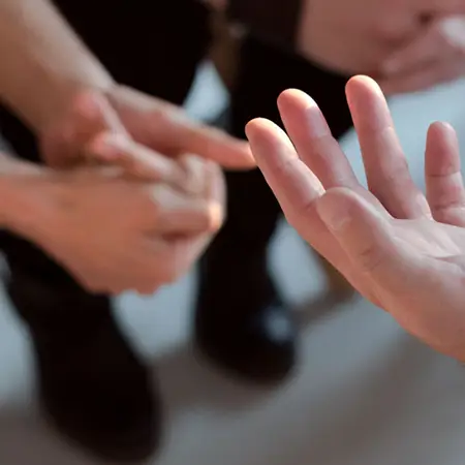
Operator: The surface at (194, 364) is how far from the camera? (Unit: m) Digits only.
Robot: 1.32
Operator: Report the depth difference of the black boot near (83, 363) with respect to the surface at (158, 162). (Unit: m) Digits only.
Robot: 0.23
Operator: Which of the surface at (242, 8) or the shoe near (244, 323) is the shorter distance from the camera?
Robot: surface at (242, 8)
